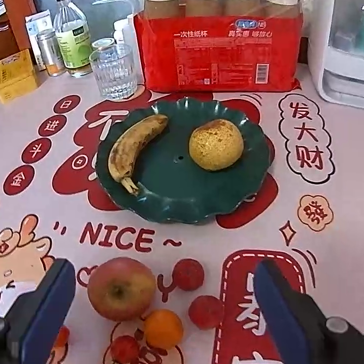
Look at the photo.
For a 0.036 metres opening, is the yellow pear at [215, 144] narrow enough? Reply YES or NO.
NO
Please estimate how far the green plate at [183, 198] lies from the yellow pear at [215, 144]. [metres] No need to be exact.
Estimated: 0.08 metres.
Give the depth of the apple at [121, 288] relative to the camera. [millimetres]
The camera is 259 millimetres from the apple at [121, 288].
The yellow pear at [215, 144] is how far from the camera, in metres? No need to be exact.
I'd estimate 0.36 metres.
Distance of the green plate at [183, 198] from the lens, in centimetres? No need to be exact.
Roughly 37 centimetres.
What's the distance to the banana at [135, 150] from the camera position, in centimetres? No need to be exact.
I'd say 41 centimetres.
